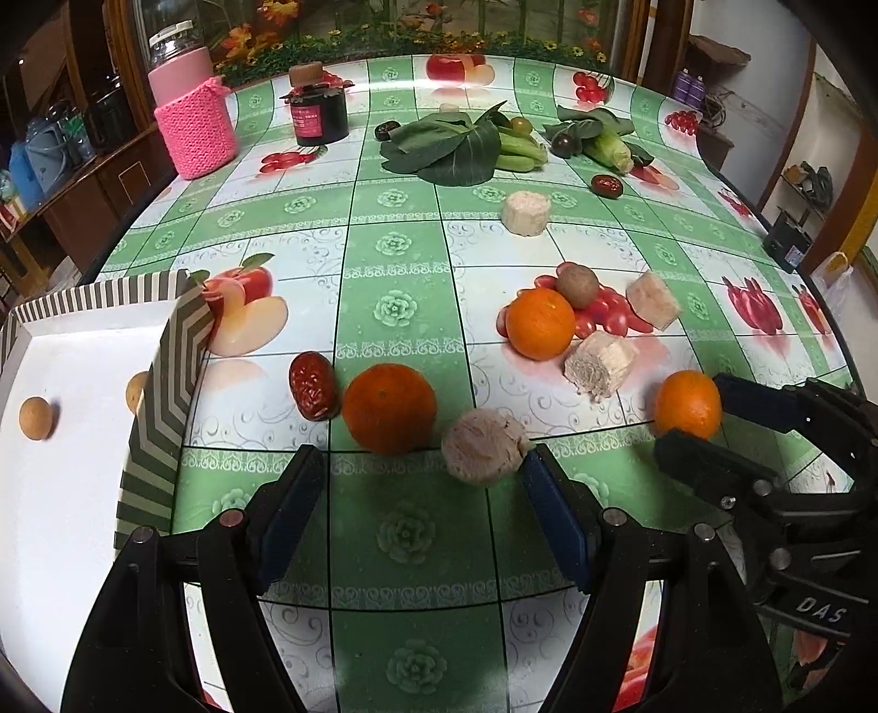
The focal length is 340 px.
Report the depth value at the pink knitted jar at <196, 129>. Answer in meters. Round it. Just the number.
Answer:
0.22
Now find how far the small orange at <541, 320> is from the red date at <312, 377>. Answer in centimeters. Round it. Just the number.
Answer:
9
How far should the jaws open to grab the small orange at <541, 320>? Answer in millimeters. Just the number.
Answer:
29
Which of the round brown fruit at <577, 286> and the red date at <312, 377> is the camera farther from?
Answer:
round brown fruit
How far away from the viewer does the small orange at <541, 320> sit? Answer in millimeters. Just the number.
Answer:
129
